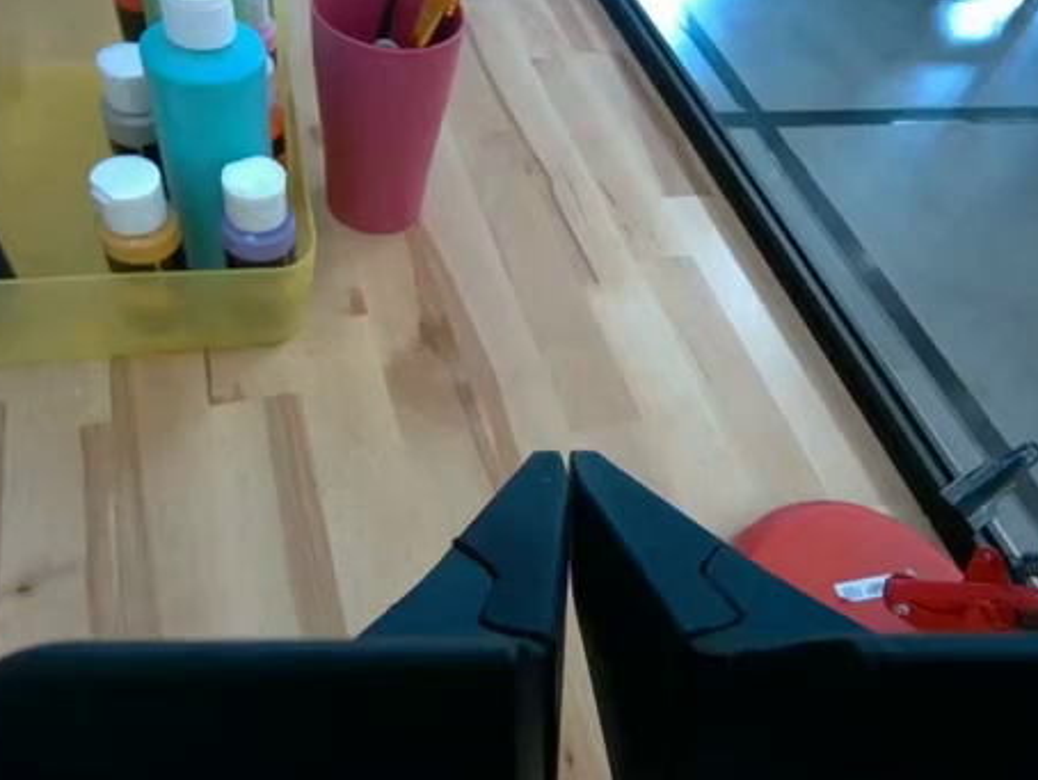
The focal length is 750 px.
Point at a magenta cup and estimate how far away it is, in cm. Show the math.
Position in the image: (387, 94)
Endpoints: (318, 99), (449, 99)
Size in the image = 449 − 318 = 131 px
Real size ≈ 6.9 cm
Distance = focal length × real size / size in the image = 750 × 6.9 / 131 = 39.5 cm
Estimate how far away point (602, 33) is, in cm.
63.0
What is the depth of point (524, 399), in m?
0.402
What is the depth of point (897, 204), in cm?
204.1
